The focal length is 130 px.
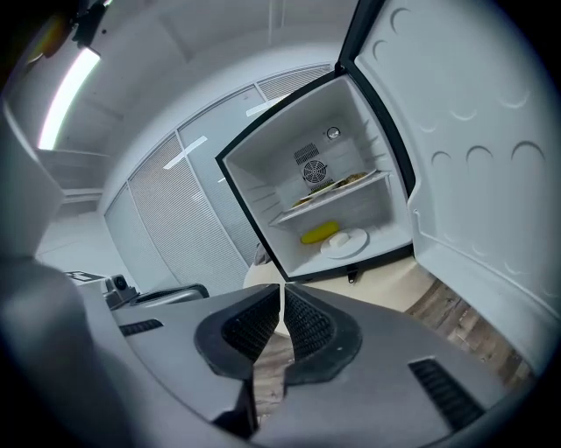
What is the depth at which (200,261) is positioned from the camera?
1.453 metres

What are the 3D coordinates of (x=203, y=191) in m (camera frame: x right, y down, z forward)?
(-0.869, -0.343, 1.326)

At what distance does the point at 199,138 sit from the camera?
1.227m

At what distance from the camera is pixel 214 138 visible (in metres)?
1.237

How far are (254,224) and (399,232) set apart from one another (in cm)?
41.4

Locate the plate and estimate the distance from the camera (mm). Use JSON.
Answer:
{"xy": [344, 241], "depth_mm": 395}

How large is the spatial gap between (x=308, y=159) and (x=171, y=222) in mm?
1739

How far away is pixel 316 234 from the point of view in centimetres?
51.8

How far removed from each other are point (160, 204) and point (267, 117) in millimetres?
1834

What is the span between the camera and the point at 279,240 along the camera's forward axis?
0.433 meters

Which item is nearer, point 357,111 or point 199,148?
point 357,111

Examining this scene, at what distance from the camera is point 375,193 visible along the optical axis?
0.409 metres

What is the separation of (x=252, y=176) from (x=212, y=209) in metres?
1.143

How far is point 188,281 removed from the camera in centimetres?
150.1

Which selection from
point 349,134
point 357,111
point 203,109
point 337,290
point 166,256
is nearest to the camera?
point 357,111

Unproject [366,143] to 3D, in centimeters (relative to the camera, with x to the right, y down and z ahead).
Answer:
(22.8, -21.1, 29.0)

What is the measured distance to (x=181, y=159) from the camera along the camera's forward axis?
4.113 feet

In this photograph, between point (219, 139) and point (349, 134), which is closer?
point (349, 134)
